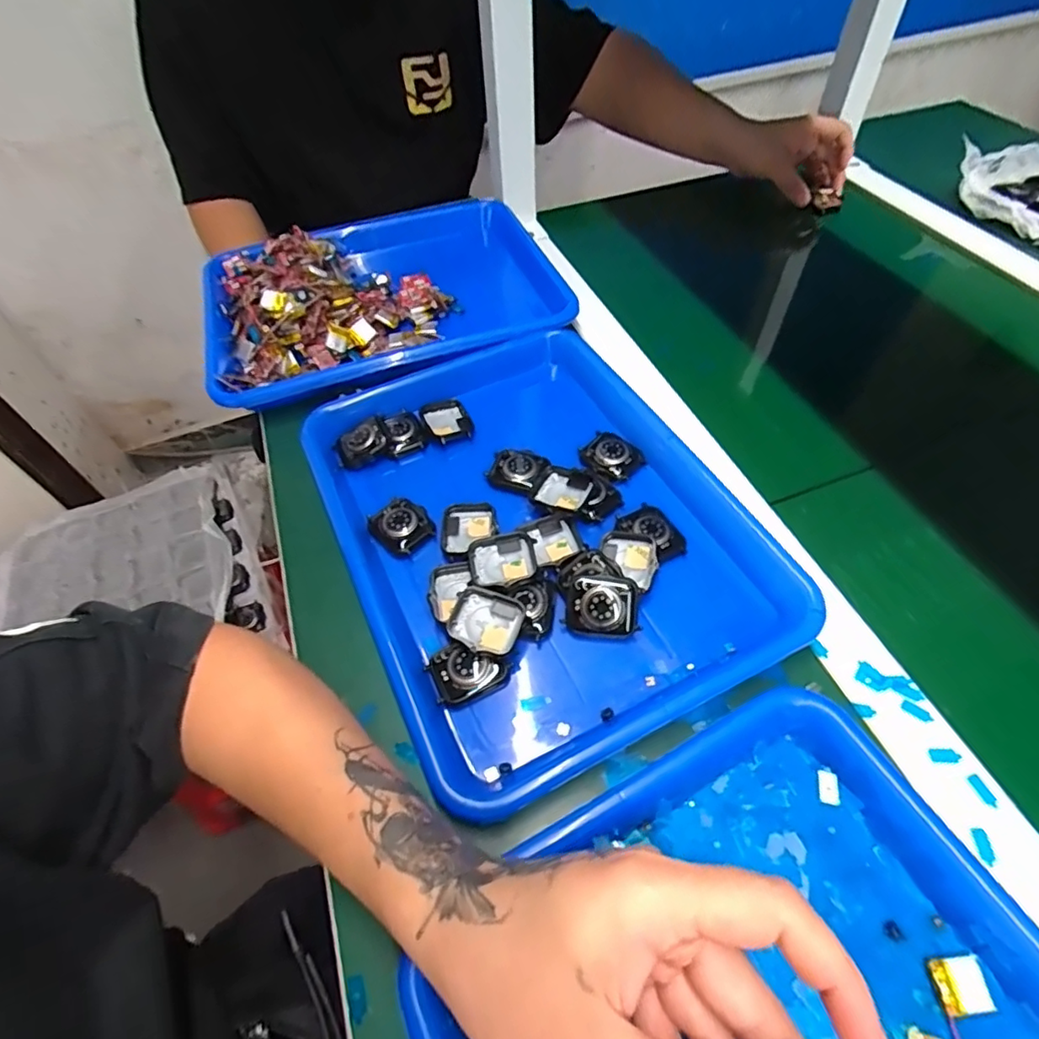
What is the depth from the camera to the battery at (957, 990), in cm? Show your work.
Opposite edges: (949, 956), (972, 1016)
True size across the line of sight: about 2.8 cm
Size in the image = sqrt((972 - 949)^2 + (1016 - 956)^2) = 64 px
Focal length: about 560 px
Distance = focal length * true size / size in the image = 560 * 2.8 / 64 = 24.5 cm
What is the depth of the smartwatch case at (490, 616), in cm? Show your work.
Opposite edges: (454, 607), (518, 637)
True size across the line of sight: about 4.4 cm
Size in the image = sqrt((518 - 454)^2 + (637 - 607)^2) = 71 px
Distance = focal length * true size / size in the image = 560 * 4.4 / 71 = 34.7 cm
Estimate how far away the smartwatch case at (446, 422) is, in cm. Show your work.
Opposite edges: (424, 428), (469, 415)
True size across the line of sight: about 3.9 cm
Size in the image = sqrt((469 - 424)^2 + (428 - 415)^2) = 47 px
Distance = focal length * true size / size in the image = 560 * 3.9 / 47 = 46.5 cm
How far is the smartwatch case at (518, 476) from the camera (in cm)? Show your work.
Opposite edges: (493, 459), (539, 481)
True size across the line of sight: about 3.9 cm
Size in the image = sqrt((539 - 493)^2 + (481 - 459)^2) = 51 px
Distance = focal length * true size / size in the image = 560 * 3.9 / 51 = 42.8 cm
